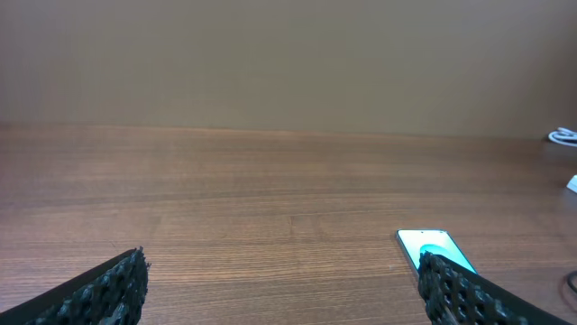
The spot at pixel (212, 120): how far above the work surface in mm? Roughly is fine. 19mm.
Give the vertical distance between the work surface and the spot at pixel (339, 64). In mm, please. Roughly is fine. 147mm.
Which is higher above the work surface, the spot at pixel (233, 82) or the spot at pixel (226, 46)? The spot at pixel (226, 46).
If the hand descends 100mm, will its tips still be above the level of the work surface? Yes.
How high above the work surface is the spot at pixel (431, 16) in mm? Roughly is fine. 248mm.
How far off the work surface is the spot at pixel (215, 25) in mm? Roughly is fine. 197mm.
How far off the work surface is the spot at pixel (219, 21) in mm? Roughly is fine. 205mm.
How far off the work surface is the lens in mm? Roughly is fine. 251mm.
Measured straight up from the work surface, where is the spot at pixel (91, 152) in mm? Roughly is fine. 0mm.
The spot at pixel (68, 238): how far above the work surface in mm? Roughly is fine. 0mm.
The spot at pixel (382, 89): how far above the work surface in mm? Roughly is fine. 103mm.
